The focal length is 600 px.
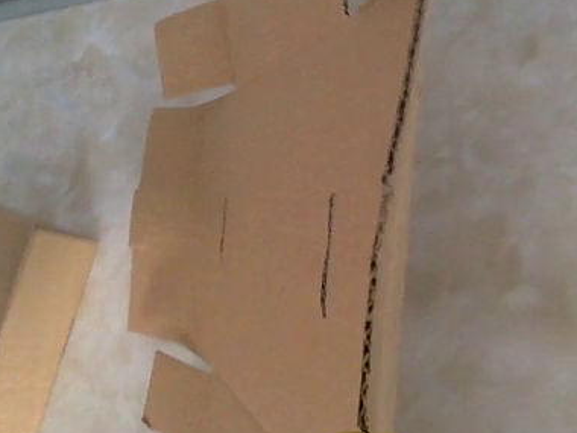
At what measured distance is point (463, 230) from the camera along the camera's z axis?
302 mm

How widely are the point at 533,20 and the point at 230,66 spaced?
0.162 metres

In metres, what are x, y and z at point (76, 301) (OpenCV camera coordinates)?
(-0.156, 0.064, 0.462)

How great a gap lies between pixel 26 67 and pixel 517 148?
46.6cm

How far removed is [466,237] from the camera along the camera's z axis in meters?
0.300

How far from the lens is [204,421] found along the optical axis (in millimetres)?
325

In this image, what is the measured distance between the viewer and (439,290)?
0.991ft

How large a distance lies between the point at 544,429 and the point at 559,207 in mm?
105

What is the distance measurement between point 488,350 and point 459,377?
2.0 centimetres

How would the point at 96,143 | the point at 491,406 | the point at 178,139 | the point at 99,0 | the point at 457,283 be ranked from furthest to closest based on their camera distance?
the point at 99,0, the point at 96,143, the point at 178,139, the point at 457,283, the point at 491,406

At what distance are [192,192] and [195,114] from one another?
4.6 cm

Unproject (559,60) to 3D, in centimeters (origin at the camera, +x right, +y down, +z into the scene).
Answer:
(13.8, -8.0, 29.4)

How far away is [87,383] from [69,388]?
20 mm

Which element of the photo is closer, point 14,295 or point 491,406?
point 491,406

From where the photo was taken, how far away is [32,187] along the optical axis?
1.745 feet

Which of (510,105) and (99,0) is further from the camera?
(99,0)

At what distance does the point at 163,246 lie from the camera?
14.98 inches

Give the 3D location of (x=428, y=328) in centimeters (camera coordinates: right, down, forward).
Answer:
(7.3, 5.8, 30.1)

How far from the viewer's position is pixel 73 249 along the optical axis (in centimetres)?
45.3

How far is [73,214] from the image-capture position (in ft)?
1.610

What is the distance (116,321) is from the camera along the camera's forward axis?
435 mm

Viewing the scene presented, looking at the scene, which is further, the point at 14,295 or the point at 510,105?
the point at 14,295

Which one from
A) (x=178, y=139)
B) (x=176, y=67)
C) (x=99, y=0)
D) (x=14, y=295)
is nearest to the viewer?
(x=176, y=67)
